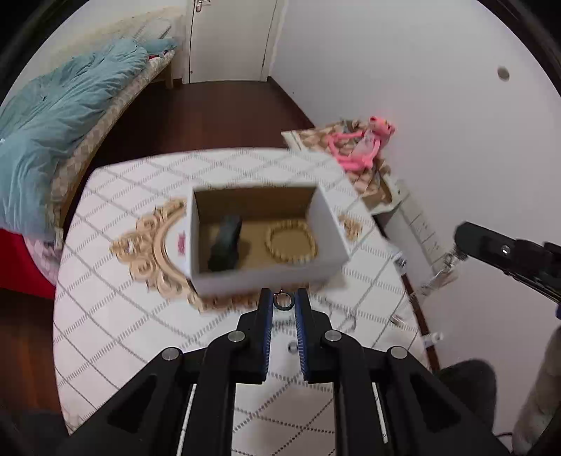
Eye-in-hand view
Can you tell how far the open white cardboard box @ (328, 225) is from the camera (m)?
I'd say 0.284 metres.

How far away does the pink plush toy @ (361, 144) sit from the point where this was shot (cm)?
Close to 79.6 centimetres.

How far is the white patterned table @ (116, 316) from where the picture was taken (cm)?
Around 20.7 centimetres.

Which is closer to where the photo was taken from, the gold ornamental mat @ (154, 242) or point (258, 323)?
That would be point (258, 323).

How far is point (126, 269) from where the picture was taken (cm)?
The camera is 24.5 centimetres from point (126, 269).

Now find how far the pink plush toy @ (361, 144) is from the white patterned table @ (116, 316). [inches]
It comes to 37.2 inches.

